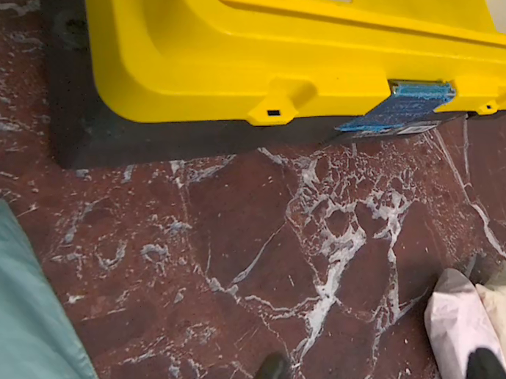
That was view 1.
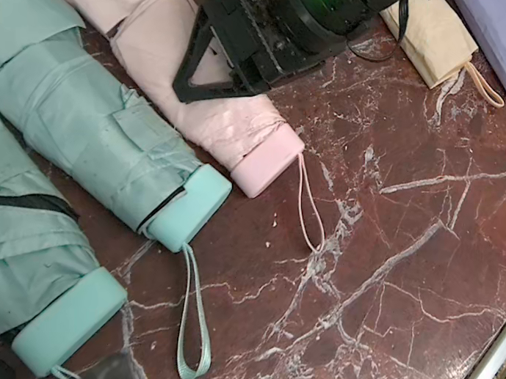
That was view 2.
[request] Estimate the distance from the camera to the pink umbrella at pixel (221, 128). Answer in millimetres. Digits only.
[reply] 366
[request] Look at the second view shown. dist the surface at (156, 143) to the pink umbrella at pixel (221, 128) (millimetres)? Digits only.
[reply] 44
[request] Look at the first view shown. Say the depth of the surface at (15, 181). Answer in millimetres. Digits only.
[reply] 321
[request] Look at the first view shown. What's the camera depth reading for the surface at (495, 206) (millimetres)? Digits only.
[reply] 559
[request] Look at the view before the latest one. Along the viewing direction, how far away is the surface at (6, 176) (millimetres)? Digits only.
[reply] 320
